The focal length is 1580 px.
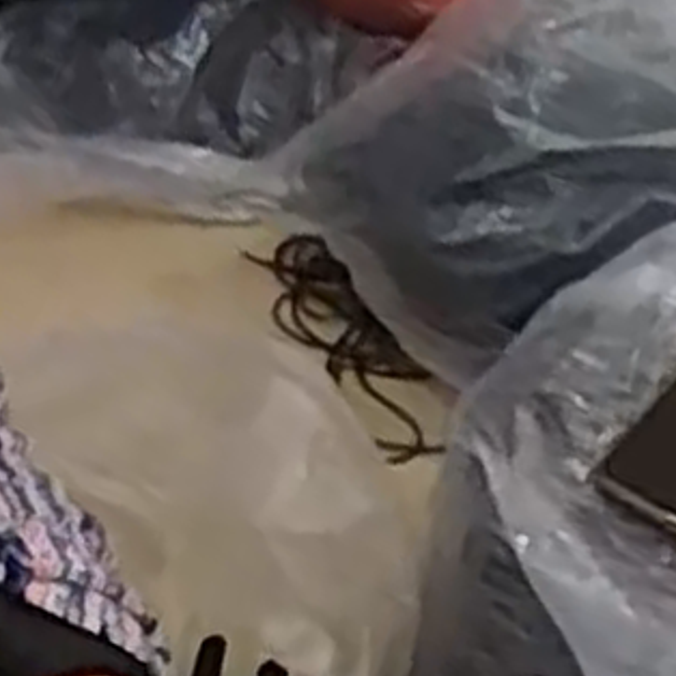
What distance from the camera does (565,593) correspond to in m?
0.765

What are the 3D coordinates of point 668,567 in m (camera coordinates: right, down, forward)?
(0.160, 0.111, 0.752)

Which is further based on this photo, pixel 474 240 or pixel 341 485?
pixel 474 240

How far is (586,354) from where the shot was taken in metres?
0.830

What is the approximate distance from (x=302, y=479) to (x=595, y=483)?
172 millimetres

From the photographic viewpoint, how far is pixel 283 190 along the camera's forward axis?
3.813 ft

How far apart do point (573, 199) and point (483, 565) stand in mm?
255

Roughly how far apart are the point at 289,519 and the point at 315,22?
494 millimetres

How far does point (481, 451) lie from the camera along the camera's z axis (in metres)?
0.820

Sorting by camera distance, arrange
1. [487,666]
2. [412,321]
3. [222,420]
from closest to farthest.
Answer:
1. [487,666]
2. [222,420]
3. [412,321]

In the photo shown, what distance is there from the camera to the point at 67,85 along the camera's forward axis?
4.208ft

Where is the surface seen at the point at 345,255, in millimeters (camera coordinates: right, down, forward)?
(6, -59, 1126)

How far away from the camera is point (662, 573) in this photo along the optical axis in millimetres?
750

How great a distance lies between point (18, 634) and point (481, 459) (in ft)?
1.689

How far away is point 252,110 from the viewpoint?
1.206 metres

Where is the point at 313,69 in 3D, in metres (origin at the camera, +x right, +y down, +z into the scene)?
(-0.018, -0.204, 1.219)

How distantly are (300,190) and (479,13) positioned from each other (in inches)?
7.07

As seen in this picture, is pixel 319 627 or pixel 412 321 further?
pixel 412 321

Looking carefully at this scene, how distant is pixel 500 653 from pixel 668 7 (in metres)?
0.467

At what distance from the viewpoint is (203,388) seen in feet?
2.974

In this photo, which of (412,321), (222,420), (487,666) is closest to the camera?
(487,666)

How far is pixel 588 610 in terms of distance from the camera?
755 mm
